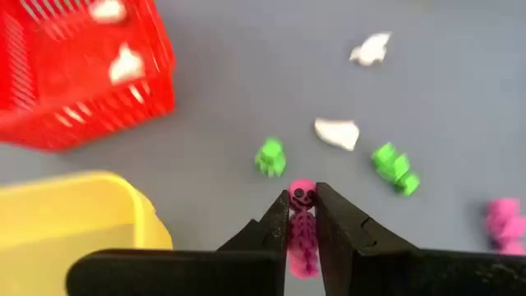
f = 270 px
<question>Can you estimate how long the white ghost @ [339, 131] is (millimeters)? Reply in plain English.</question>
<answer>Roughly 29 millimeters.</answer>
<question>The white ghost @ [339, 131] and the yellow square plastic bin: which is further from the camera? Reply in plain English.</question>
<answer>The white ghost is farther.</answer>
